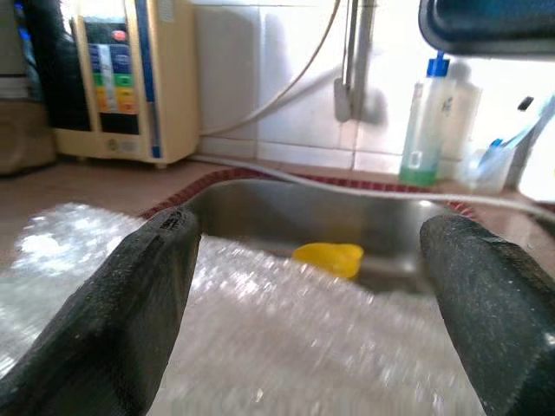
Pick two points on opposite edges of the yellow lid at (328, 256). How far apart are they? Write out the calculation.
Physical span ~ 10.5 cm
Endpoints: (297, 249), (361, 264)
Span in pixels = sqrt((361 - 297)**2 + (264 - 249)**2) = 66 px
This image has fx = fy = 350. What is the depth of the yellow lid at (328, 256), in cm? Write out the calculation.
Distance = focal length * physical span / span in pixels = 350 * 10.5 / 66 = 55.7 cm
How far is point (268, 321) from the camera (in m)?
0.220
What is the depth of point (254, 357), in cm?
19.7
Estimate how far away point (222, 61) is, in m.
0.643
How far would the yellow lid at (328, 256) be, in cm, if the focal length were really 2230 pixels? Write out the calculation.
Distance = focal length * physical span / span in pixels = 2230 * 10.5 / 66 = 354.8 cm
